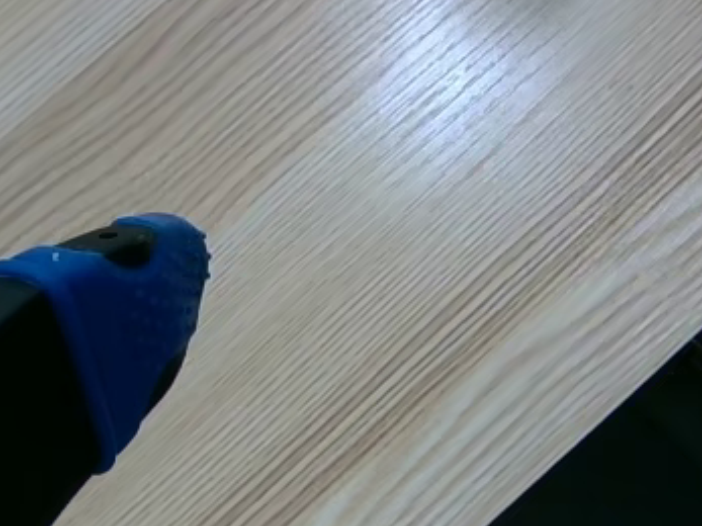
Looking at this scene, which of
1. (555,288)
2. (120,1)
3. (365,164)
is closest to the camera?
(555,288)

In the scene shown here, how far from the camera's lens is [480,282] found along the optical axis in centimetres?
23.2

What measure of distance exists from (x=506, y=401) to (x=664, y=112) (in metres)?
0.098

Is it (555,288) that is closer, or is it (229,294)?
(555,288)

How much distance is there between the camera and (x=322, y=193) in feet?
0.823

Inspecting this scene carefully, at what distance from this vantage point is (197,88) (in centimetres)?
27.1

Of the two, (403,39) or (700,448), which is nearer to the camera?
(700,448)

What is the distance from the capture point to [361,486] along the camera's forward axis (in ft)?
0.748

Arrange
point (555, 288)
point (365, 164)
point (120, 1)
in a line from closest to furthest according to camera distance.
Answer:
point (555, 288), point (365, 164), point (120, 1)

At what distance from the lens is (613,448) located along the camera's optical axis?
9.43 inches

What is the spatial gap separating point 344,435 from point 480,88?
113 millimetres

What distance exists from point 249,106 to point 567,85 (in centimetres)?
10.2

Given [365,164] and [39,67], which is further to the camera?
[39,67]

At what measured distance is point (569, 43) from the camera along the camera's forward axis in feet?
0.790

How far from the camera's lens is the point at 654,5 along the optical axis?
0.237m

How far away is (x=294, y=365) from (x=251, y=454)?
0.094 ft

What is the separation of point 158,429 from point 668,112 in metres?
0.180

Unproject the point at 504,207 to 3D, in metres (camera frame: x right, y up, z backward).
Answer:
(0.046, 0.017, -0.235)

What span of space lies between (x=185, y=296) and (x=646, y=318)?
0.497 ft

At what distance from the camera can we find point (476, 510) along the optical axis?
218mm

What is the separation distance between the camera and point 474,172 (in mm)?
240

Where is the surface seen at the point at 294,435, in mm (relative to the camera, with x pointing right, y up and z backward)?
(-16, -51, -236)

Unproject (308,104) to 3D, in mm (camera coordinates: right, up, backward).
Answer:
(-13, 51, -259)
